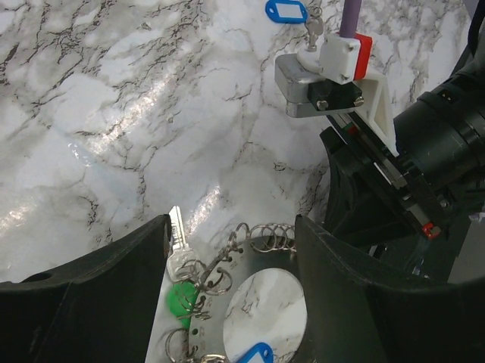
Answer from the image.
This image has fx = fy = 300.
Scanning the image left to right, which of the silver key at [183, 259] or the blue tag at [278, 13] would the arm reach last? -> The blue tag.
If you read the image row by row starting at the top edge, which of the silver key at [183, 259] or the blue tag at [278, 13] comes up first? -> The blue tag.
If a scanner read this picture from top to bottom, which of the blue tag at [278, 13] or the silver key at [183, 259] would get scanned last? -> The silver key.
